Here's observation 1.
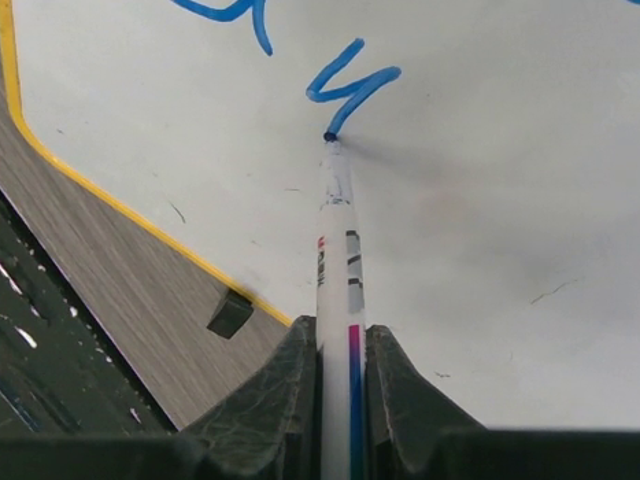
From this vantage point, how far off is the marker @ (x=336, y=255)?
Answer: 13.3 centimeters
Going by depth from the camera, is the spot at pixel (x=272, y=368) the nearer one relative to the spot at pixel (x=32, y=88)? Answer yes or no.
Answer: yes
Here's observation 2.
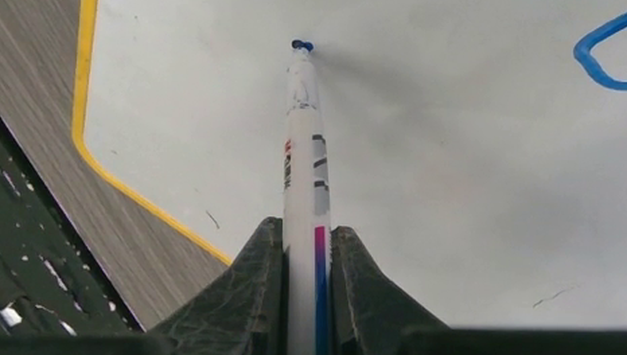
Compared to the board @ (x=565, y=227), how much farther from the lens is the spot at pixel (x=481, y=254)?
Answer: 2.9 centimeters
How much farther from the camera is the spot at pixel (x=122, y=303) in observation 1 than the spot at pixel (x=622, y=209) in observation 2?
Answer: 15.4 centimeters
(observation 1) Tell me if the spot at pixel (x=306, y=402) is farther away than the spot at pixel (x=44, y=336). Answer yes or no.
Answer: no
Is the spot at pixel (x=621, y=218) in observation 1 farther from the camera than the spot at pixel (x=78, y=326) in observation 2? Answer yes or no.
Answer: no
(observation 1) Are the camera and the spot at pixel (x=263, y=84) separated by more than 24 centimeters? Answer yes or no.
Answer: no
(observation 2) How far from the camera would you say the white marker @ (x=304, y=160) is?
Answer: 13.3 centimeters
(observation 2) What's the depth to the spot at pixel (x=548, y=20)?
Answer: 13.3 centimeters
